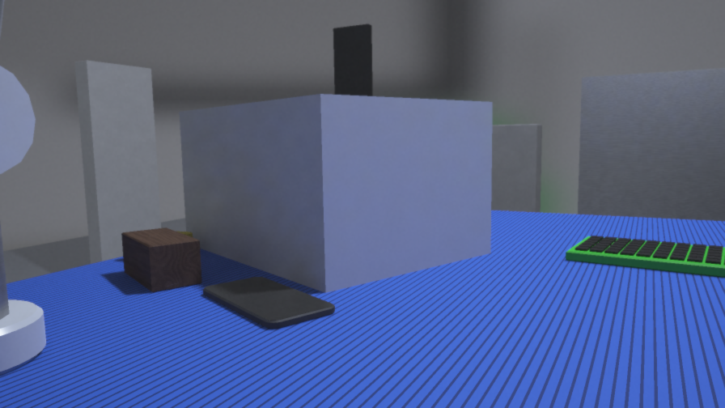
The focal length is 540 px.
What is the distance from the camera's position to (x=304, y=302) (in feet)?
1.797

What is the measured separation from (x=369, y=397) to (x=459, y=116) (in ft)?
1.508

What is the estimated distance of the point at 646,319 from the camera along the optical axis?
19.87 inches

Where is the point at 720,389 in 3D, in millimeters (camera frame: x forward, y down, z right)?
(365, 125, 241)

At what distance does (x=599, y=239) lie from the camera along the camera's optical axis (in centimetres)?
80.4

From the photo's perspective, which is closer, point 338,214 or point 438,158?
point 338,214

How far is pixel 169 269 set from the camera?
629 mm

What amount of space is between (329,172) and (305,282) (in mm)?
138

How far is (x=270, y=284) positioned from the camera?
0.617m

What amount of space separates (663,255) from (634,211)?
5.406ft

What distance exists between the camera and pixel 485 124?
0.766 m

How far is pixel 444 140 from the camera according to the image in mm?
715

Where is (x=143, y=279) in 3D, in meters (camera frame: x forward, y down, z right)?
(0.643, 0.090, -0.260)

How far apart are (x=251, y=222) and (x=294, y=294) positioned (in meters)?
0.186

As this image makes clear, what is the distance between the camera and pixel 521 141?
2173mm

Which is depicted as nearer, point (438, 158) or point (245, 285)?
point (245, 285)

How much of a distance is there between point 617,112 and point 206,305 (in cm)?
204.2

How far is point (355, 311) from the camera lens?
21.37 inches

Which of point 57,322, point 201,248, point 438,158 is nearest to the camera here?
point 57,322

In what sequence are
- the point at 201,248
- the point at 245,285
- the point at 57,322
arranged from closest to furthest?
the point at 57,322 → the point at 245,285 → the point at 201,248

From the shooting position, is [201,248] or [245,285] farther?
[201,248]

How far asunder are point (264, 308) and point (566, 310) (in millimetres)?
298

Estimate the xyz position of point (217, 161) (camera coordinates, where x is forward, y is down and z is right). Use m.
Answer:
(0.795, -0.062, -0.213)
